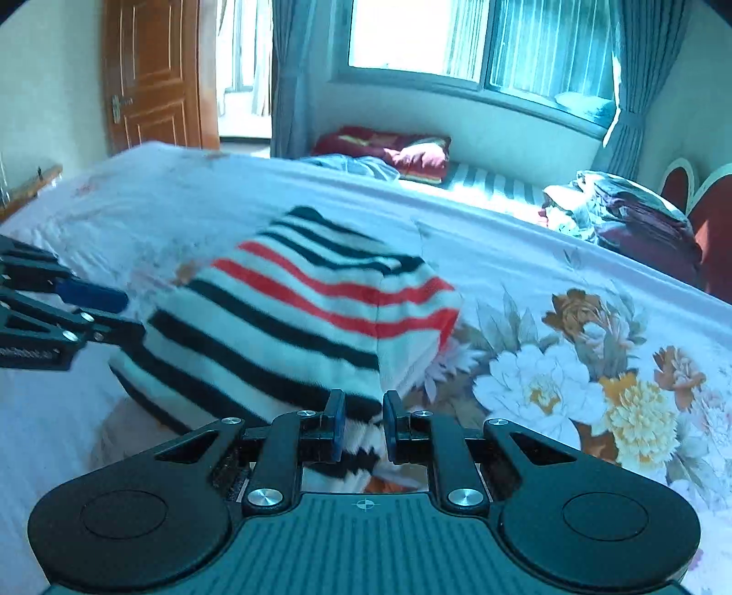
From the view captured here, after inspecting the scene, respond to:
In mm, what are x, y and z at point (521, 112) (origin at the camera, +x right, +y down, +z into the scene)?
(833, -1097, 1462)

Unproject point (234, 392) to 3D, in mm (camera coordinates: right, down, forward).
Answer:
(-87, 50, 211)

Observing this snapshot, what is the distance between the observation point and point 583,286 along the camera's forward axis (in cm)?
40.0

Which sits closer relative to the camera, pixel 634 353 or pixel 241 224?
pixel 634 353

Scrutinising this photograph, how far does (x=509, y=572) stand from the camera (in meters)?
0.038

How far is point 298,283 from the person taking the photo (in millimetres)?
297

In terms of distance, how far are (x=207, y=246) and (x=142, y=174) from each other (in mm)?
409

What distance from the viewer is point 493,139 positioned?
160.2 cm

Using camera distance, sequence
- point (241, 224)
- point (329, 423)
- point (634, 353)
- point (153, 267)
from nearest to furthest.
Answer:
point (329, 423) < point (634, 353) < point (153, 267) < point (241, 224)

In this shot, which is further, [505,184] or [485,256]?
[505,184]

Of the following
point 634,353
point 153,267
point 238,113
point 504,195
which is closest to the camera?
point 634,353

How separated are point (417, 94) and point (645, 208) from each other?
1.365 metres

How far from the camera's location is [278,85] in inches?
66.32

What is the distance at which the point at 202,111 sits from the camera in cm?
214.0

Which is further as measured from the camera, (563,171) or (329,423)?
(563,171)

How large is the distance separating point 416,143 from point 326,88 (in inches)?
29.13

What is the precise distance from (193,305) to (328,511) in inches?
9.81

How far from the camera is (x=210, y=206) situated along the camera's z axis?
496 millimetres

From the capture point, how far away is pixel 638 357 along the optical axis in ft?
1.002

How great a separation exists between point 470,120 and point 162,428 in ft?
6.358

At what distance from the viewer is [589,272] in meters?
0.426

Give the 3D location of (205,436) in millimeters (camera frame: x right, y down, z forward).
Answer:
(-41, 31, 77)

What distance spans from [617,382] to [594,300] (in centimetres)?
13.7
